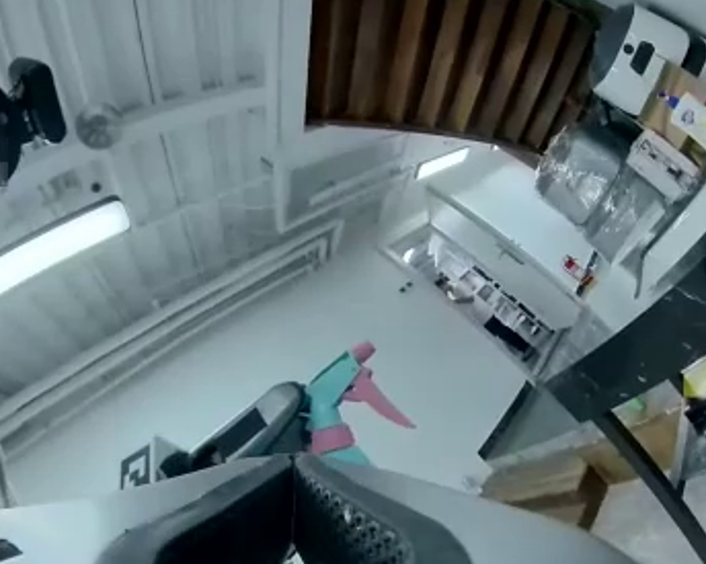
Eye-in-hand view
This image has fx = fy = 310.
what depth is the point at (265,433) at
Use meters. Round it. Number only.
0.20
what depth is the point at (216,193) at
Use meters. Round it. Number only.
1.81
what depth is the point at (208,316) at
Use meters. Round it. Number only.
2.29
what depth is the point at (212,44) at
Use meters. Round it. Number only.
1.37
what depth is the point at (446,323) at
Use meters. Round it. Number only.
2.87
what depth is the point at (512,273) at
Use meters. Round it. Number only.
3.04
